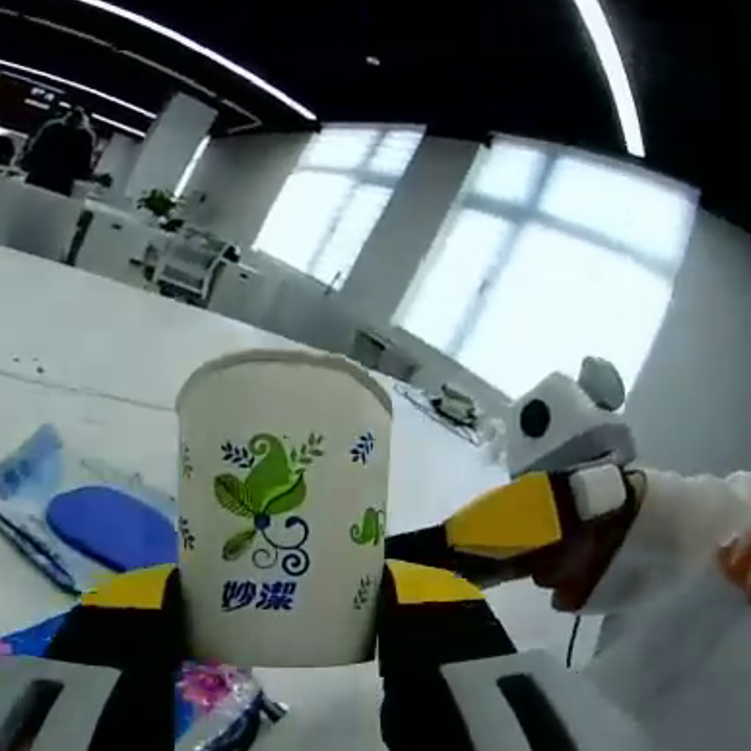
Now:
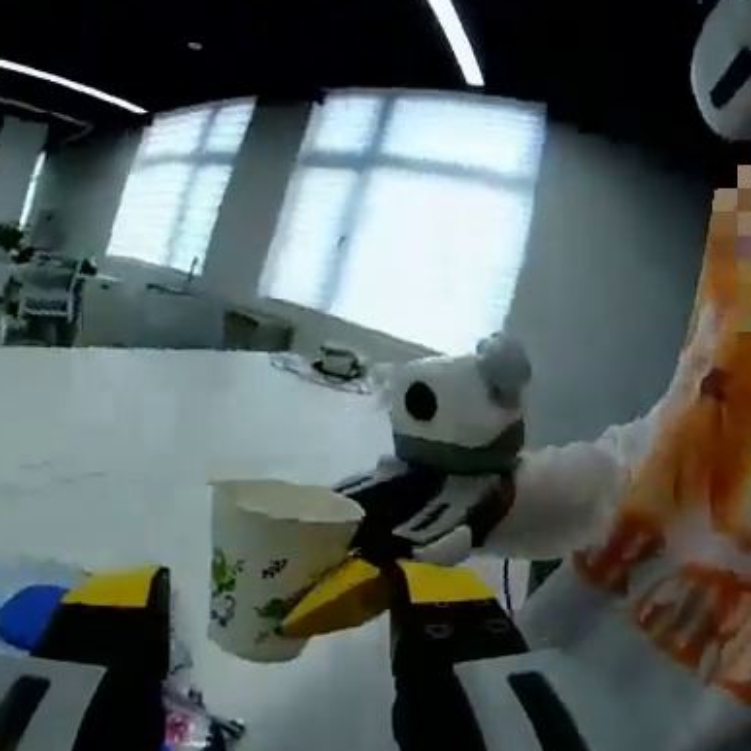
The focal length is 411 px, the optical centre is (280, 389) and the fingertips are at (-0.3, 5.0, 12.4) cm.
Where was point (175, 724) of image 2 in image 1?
[217, 682]
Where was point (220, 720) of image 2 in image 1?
[264, 698]
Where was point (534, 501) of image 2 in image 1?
[659, 516]
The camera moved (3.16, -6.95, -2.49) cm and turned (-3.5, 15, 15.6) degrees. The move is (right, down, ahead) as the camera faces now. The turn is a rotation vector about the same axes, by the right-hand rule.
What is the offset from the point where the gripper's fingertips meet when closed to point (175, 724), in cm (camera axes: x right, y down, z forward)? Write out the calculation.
Match in image 1: (217, 682)
Lens distortion: too large to triangulate
Depth ≈ 19.3 cm
Right of the camera ≈ -6.8 cm
Down from the camera ≈ 21.7 cm
Offset = (right, down, depth) - fingertips = (-6.8, 21.7, 19.3) - (-0.3, 5.0, 12.4) = (-6.5, 16.7, 6.9) cm
Between the fingers? no
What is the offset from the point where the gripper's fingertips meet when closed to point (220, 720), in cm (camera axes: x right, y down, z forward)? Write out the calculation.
Match in image 1: (264, 698)
Lens distortion: too large to triangulate
Depth ≈ 22.1 cm
Right of the camera ≈ -4.3 cm
Down from the camera ≈ 23.8 cm
Offset = (right, down, depth) - fingertips = (-4.3, 23.8, 22.1) - (-0.3, 5.0, 12.4) = (-4.0, 18.8, 9.7) cm
Between the fingers? no
